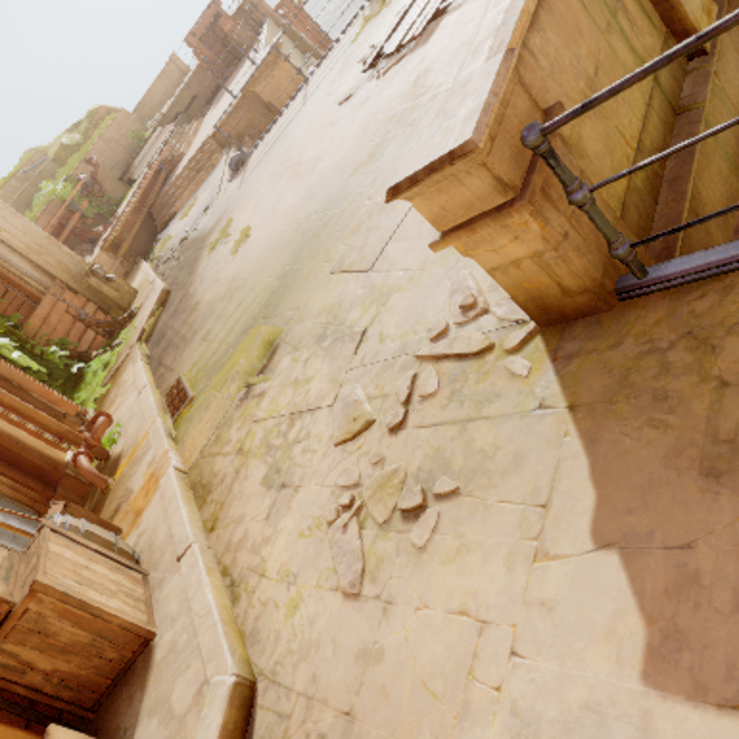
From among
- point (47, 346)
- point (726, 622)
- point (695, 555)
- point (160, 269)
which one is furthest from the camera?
point (160, 269)

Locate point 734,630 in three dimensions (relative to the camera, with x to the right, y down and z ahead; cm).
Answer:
(113, 83, 205)

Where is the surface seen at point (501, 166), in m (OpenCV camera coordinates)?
(0.54, -0.85, 2.79)

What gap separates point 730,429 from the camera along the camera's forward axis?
247 cm

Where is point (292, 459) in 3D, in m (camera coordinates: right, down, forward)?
(-0.61, 0.70, 4.64)

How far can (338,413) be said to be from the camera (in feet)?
14.7

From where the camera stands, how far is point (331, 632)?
3.24 m

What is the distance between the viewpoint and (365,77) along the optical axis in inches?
394

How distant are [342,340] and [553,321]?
2.12 meters

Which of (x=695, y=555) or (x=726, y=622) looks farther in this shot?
(x=695, y=555)

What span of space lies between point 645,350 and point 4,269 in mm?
13121

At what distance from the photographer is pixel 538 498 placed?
2.86 m

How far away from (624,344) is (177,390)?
602cm

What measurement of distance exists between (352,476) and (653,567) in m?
1.97

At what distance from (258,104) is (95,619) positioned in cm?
1686

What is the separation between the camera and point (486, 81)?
2.86 metres

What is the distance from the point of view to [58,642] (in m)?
3.93

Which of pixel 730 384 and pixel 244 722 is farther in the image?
pixel 244 722

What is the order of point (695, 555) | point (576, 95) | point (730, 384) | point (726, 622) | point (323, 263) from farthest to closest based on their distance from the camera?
point (323, 263) > point (576, 95) > point (730, 384) > point (695, 555) > point (726, 622)

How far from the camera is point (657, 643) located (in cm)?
216

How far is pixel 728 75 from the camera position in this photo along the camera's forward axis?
4.76m

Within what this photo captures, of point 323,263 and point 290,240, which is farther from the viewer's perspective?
point 290,240

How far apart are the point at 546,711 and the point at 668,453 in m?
1.09
